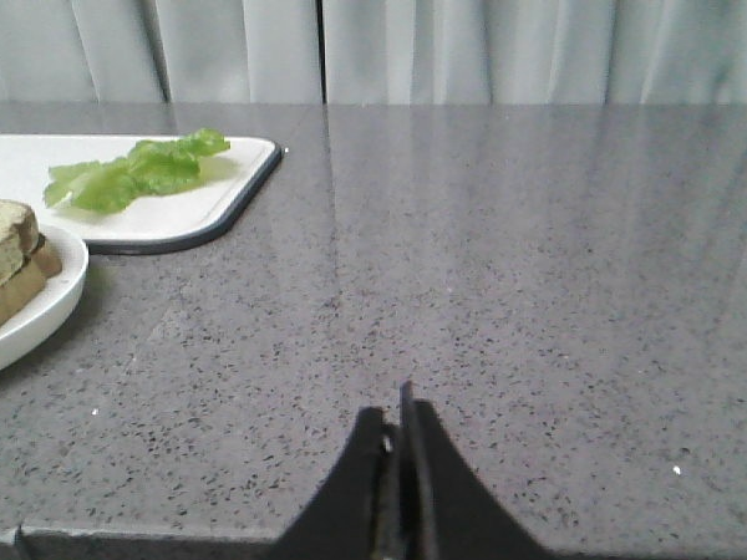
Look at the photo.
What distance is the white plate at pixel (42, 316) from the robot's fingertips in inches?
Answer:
around 8.8 inches
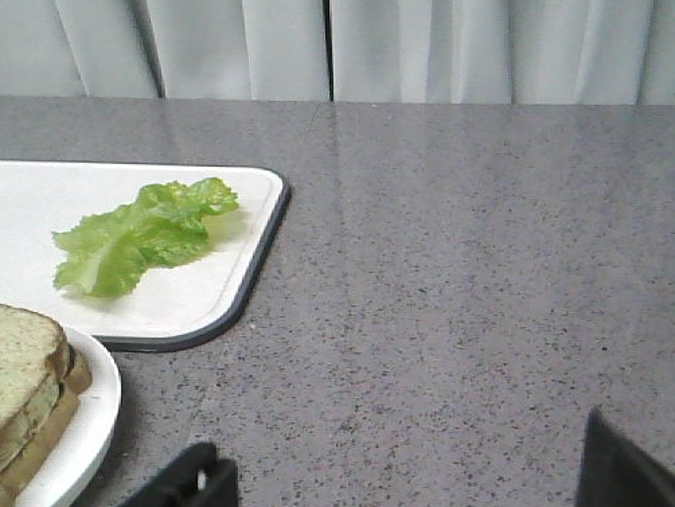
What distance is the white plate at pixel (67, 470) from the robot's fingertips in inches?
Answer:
around 10.8 inches
